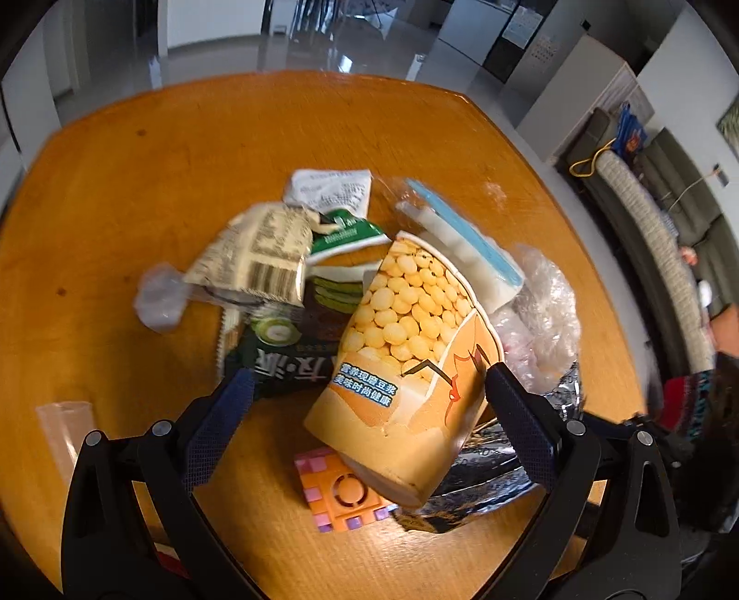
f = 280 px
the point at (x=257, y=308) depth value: 15 centimetres
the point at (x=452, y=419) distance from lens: 9 centimetres
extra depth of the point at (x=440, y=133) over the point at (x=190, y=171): 14 centimetres
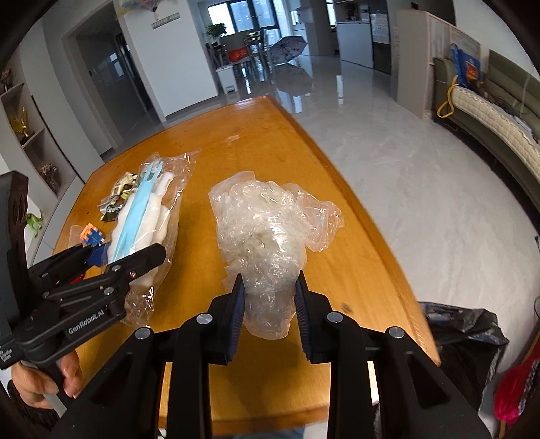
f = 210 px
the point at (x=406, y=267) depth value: 60 centimetres
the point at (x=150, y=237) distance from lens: 16 centimetres
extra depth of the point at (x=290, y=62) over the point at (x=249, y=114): 264 centimetres
